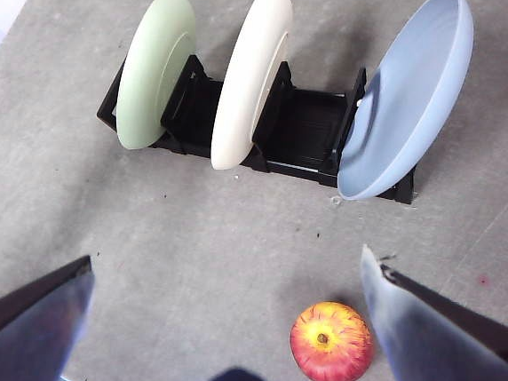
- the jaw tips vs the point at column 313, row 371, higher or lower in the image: higher
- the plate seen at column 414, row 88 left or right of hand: right
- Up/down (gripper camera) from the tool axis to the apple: down
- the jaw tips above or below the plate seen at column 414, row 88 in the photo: below
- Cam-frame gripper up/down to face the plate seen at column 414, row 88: up
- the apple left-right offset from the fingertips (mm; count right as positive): 87
